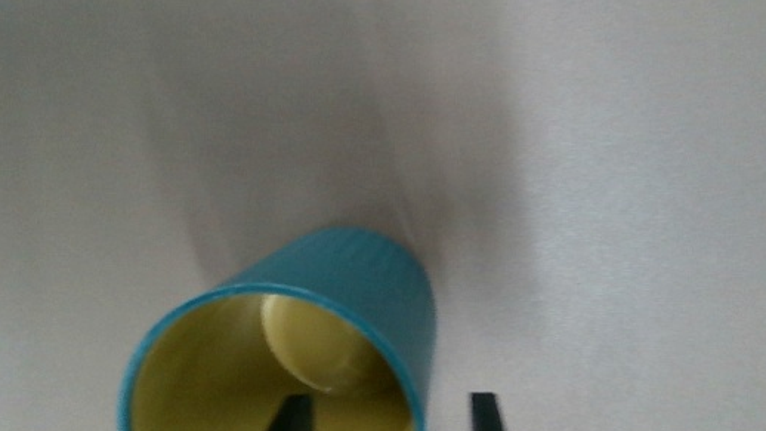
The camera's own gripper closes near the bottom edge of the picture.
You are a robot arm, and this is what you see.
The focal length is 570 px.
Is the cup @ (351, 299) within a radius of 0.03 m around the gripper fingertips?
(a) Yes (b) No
b
